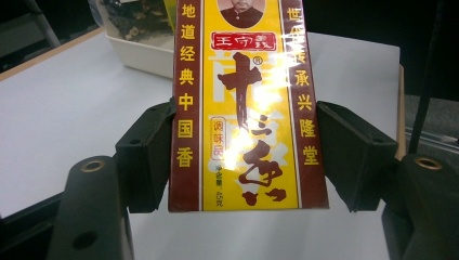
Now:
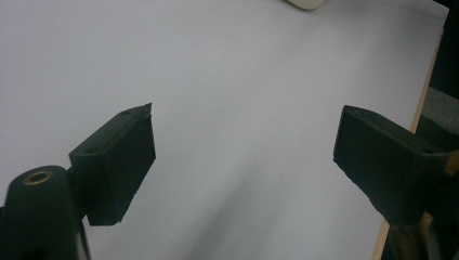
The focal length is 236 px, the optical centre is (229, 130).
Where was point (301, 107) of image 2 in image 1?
[234, 247]
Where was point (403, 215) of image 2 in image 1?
on the gripper
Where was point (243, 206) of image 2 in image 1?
out of view
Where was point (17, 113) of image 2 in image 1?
out of view
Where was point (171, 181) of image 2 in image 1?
out of view
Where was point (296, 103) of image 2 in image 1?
[227, 241]
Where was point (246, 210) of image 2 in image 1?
out of view
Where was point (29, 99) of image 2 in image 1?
out of view
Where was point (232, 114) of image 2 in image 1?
out of view
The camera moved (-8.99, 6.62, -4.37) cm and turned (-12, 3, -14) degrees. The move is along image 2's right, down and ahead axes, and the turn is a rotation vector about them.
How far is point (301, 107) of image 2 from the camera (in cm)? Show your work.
In image 1: (234, 247)
Lens distortion: small
With the camera's turn undone = (234, 247) rotated by (12, -3, 14) degrees = (201, 188)
Disparity in x = 201 - 301 = -100 px
Pixels from centre = 201 - 229 = -28 px
Depth = (focal length * move right - pixels from centre * move ahead) / disparity = (236 * (-8.99) - (-28) * (-4.37)) / (-100) = (-2121.64 - 122.36) / (-100) = -2244 / (-100) = 22.4 cm
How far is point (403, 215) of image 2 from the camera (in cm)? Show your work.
In image 1: it moves with the camera, so can't triangulate
Depth ≈ 7.2 cm
